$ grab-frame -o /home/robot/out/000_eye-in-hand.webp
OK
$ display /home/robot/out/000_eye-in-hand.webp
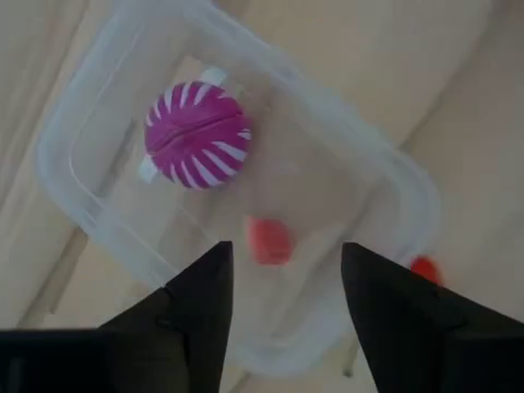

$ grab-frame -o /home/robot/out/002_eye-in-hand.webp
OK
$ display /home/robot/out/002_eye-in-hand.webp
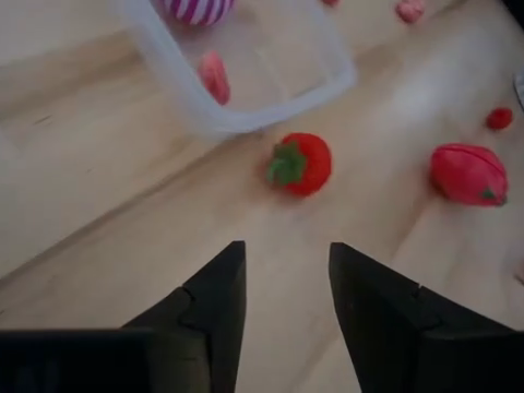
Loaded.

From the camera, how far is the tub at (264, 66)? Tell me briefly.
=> About 26.9 centimetres from the camera.
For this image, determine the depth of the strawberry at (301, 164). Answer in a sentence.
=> The depth is 21.3 centimetres.
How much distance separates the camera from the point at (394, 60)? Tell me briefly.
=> About 36.2 centimetres from the camera.
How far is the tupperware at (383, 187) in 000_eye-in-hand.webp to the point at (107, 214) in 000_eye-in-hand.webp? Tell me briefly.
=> About 17.2 centimetres.
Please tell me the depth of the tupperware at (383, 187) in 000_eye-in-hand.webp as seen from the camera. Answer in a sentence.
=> That's 19.4 centimetres.
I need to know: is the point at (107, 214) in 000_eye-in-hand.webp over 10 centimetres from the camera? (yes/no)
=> Yes.
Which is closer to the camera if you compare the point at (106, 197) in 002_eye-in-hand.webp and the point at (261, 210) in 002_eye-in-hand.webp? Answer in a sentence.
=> It's the point at (106, 197) in 002_eye-in-hand.webp.
